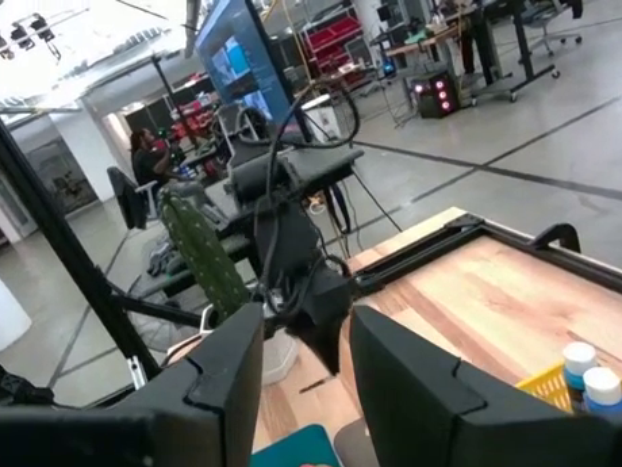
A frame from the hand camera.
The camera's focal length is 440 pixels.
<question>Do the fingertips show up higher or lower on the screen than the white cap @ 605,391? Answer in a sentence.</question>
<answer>The fingertips are higher in the frame.</answer>
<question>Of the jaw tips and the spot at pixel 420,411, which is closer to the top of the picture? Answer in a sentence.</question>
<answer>The jaw tips are nearer the top of the picture than the spot at pixel 420,411.</answer>
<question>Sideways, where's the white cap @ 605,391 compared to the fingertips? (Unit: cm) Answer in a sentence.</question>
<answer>The lateral move that lines the hand up with the white cap @ 605,391 is 29.6 cm to the right.</answer>
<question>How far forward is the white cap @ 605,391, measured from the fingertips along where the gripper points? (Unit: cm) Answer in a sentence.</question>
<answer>Counting only the direction the gripper points, the white cap @ 605,391 is ahead of the jaw tips by 22.8 cm.</answer>
